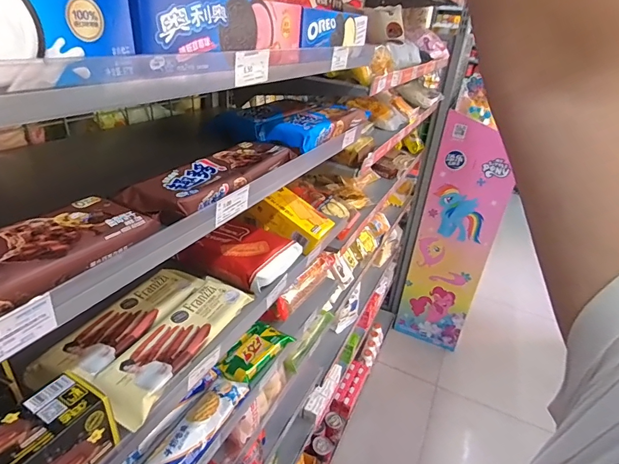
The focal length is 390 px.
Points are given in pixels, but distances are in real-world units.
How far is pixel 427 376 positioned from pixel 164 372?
5.260ft

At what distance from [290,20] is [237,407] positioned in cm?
48.2

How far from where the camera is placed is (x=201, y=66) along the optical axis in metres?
0.291

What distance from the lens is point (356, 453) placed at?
5.017ft

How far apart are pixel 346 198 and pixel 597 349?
78.6 centimetres

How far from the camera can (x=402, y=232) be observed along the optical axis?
5.640 ft

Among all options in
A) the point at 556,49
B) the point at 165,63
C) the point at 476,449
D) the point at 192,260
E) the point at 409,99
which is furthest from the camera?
the point at 476,449

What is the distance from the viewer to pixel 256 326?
0.674 m

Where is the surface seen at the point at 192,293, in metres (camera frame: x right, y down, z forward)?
(-0.147, 0.078, 0.488)

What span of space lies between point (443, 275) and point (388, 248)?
380 mm

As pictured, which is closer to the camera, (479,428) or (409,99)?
(409,99)

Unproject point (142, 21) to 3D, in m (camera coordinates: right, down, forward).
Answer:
(-0.103, -0.130, 0.239)

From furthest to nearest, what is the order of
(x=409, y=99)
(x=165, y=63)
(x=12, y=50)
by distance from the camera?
(x=409, y=99), (x=165, y=63), (x=12, y=50)

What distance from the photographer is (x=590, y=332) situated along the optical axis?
22.8 cm

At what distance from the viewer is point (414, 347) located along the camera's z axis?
1846 millimetres

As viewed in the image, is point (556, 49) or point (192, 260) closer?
point (556, 49)

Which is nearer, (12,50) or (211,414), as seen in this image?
(12,50)

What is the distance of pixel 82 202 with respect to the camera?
0.295 m

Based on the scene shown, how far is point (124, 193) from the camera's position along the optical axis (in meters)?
0.332

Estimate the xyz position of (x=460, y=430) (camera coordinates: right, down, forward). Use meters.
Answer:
(0.647, 0.851, 1.656)

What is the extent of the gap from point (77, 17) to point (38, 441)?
10.94 inches

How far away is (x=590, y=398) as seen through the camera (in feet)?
0.768

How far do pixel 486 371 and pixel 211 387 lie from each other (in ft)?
5.613
